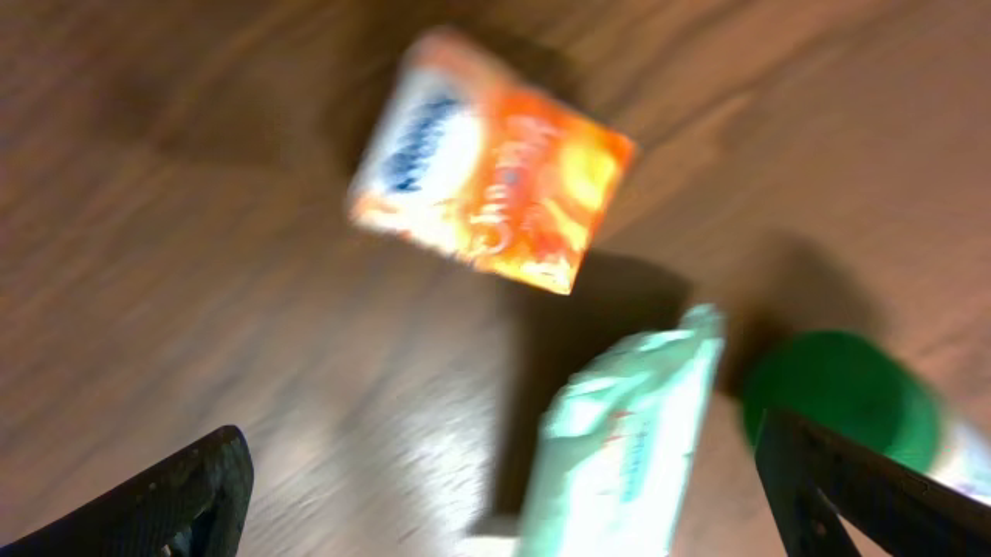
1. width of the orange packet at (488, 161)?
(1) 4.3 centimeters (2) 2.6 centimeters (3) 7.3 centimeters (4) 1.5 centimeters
(3) 7.3 centimeters
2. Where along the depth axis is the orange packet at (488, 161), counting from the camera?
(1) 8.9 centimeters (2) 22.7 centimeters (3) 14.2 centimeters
(3) 14.2 centimeters
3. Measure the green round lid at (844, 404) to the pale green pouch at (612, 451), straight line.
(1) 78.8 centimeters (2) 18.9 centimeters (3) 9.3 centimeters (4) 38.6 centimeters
(3) 9.3 centimeters
